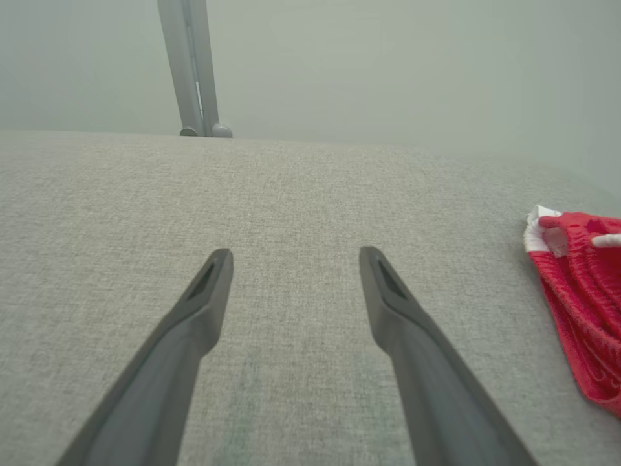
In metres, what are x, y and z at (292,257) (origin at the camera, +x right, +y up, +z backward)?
(-0.010, -0.015, -0.187)

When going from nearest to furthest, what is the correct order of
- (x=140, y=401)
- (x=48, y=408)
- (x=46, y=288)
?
(x=140, y=401)
(x=48, y=408)
(x=46, y=288)

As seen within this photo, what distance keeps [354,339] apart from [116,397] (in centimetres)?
11.4

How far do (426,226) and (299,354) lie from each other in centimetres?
13.0

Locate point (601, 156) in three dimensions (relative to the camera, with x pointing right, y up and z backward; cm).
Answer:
(57.6, 15.1, -65.1)

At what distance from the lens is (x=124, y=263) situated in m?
0.170

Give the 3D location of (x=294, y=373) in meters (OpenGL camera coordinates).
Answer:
(-0.007, -0.061, -0.138)

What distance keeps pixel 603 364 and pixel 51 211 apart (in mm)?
316

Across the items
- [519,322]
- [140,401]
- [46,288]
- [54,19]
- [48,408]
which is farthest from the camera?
[54,19]

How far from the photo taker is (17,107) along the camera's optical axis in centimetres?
55.3

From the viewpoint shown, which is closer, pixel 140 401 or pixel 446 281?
pixel 140 401

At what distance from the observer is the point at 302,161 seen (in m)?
0.285

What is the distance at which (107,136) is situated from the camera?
0.309 m

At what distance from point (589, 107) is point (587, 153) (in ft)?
0.333

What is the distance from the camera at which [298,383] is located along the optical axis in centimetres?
13.5

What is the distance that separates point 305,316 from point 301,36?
0.499 m

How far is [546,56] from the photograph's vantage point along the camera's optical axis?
1.739 ft

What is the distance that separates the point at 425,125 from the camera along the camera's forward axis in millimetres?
609

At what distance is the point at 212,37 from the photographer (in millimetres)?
506

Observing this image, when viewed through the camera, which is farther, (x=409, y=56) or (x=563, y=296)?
(x=409, y=56)

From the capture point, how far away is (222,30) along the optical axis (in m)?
0.498

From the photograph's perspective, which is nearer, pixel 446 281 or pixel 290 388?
pixel 290 388

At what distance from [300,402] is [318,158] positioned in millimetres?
217
